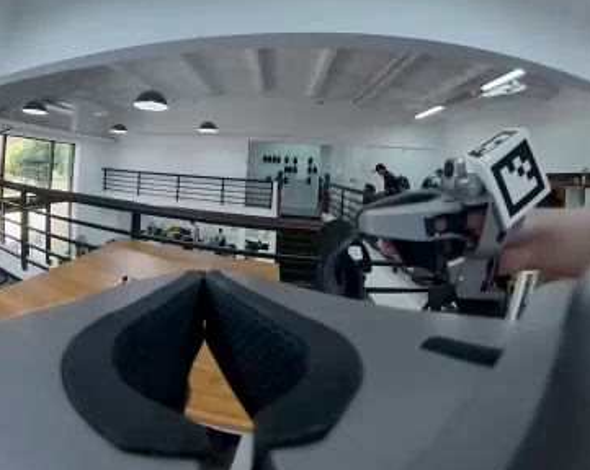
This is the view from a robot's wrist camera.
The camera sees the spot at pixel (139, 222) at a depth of 152 cm.
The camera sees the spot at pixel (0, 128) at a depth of 231 cm.
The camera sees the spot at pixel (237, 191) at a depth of 684 cm.
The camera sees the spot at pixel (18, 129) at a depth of 279 cm.
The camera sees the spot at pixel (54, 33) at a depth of 93 cm.
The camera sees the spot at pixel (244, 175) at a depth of 664 cm.
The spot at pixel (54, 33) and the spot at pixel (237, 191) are 594 cm apart.
